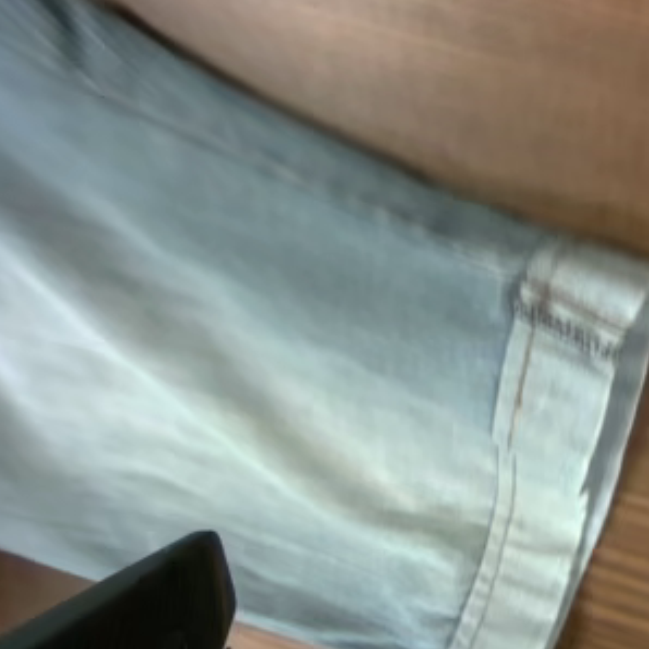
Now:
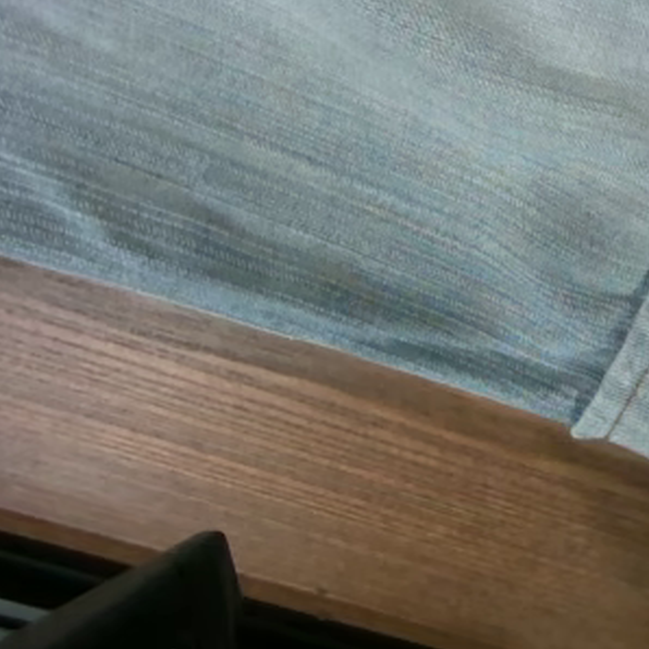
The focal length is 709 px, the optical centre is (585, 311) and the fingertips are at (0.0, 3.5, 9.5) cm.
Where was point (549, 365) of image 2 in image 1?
out of view
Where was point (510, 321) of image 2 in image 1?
[399, 627]
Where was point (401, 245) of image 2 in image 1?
[342, 586]
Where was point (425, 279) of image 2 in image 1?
[355, 604]
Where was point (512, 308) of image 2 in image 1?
[399, 620]
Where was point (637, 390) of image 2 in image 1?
out of view
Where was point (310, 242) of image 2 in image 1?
[297, 585]
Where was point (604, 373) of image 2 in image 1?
out of view
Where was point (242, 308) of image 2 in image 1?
[262, 624]
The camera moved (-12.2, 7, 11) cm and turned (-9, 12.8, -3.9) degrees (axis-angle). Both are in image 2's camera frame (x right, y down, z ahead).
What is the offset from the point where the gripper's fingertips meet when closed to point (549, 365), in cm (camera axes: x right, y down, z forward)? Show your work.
Same point in image 1: out of view, so can't triangulate
Depth by eye ≈ 15.0 cm
Right of the camera = (x − centre x) × depth / focal length = (549 − 585) × 15.0 / 709 = -0.8 cm
Down from the camera = (y − centre y) × depth / focal length = (365 − 311) × 15.0 / 709 = 1.1 cm
Offset = (right, down, depth) − fingertips = (-0.8, 1.1, 15.0) − (0.0, 3.5, 9.5) = (-0.8, -2.4, 5.5) cm
If I closed now, would that point be between the fingertips? no
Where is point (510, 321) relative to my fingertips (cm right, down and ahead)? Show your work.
Same point in image 1: (399, 627)
Lens distortion: small
Corrected for the turn = (399, 627) rotated by (9, -12.8, 3.9) degrees = (213, 504)
Parallax in x = 213 − 510 = -297 px
Pixels from centre = 213 − 585 = -372 px
Depth = (focal length × move right − pixels from centre × move ahead) / parallax = (709 × (-12.2) − (-372) × 11) / (-297) = (-8649.8 − (-4092)) / (-297) = -4557.8 / (-297) = 15.3 cm
Right of the camera = (x − centre x) × depth / focal length = (510 − 585) × 15.3 / 709 = -1.6 cm
Down from the camera = (y − centre y) × depth / focal length = (321 − 311) × 15.3 / 709 = 0.2 cm
Offset = (right, down, depth) − fingertips = (-1.6, 0.2, 15.3) − (0.0, 3.5, 9.5) = (-1.6, -3.3, 5.8) cm
If I closed now, would that point be between the fingertips? no
